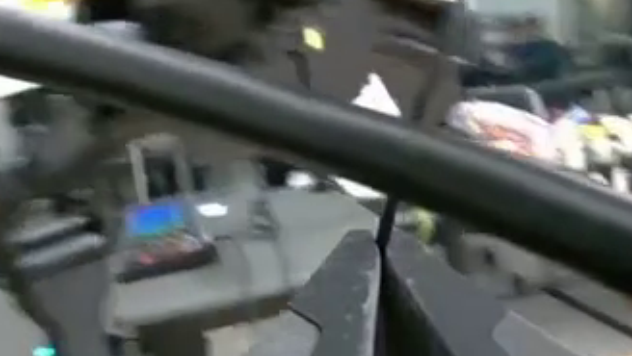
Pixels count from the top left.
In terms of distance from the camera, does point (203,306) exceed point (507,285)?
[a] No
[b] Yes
a
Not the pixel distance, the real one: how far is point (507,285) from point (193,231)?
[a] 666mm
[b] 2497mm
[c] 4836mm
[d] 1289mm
b
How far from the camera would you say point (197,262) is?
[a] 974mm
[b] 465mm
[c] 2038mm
a
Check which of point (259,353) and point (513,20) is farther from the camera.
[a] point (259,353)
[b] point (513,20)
b
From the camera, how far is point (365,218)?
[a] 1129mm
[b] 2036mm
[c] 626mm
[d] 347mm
a
